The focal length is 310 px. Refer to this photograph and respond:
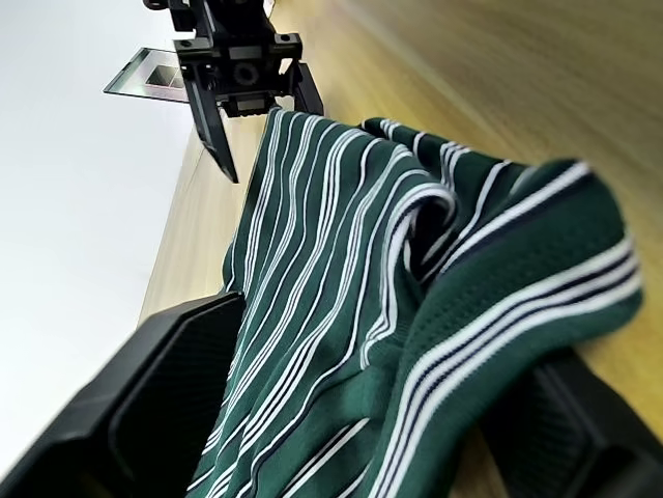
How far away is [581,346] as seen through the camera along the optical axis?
0.219 ft

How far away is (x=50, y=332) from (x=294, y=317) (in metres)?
0.648

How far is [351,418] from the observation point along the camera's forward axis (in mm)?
113

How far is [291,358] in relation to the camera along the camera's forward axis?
0.159 m

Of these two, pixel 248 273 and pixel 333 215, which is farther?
pixel 248 273

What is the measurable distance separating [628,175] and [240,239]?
0.806 feet

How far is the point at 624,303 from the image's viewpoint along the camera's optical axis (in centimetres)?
6.6

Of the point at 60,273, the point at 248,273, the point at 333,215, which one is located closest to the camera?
the point at 333,215

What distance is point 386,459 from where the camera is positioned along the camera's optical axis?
7.6 centimetres

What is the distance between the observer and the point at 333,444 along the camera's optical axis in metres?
0.118

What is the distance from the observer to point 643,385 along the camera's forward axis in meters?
0.065

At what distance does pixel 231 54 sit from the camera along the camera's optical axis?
0.216 metres

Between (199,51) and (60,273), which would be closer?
(199,51)

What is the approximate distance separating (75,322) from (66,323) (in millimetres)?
12

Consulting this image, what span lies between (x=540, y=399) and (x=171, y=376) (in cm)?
6.9

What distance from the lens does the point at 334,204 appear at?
163 mm

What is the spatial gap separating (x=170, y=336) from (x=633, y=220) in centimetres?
10.6

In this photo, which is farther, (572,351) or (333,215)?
(333,215)

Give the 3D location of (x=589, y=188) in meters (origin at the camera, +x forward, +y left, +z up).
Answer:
(0.068, -0.054, 0.017)

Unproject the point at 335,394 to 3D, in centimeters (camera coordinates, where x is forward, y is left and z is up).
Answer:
(12.4, 0.1, -5.0)

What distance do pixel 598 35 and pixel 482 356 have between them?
0.359 feet

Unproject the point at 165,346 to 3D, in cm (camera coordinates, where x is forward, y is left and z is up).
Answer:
(6.2, 3.4, -1.5)

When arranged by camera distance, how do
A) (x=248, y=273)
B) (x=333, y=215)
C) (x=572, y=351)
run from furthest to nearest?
(x=248, y=273) → (x=333, y=215) → (x=572, y=351)
